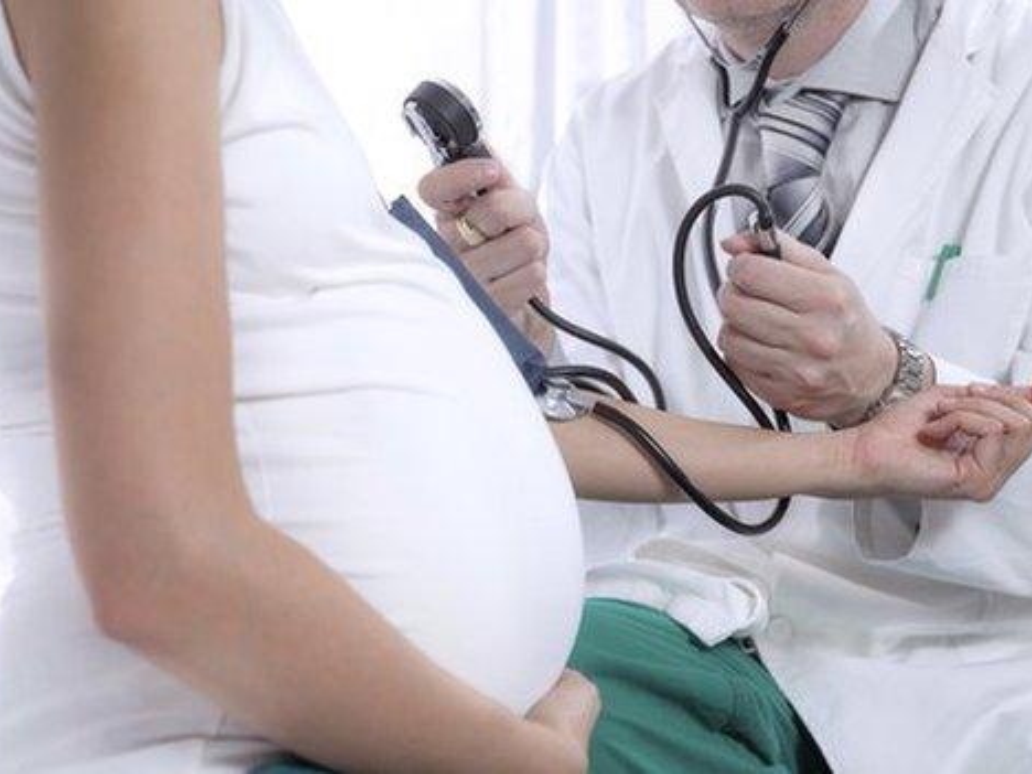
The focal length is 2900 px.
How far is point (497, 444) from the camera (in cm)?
139.9
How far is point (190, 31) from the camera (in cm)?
128.1
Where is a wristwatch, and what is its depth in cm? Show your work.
Location: (905, 375)
Edges: (865, 422), (918, 349)
Span in the image = √((918 - 865)² + (422 - 349)²) = 90 px
True span ≈ 5.5 cm
Depth = focal length · true span / span in the image = 2900 · 5.5 / 90 = 177.2 cm
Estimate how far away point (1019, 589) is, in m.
1.802
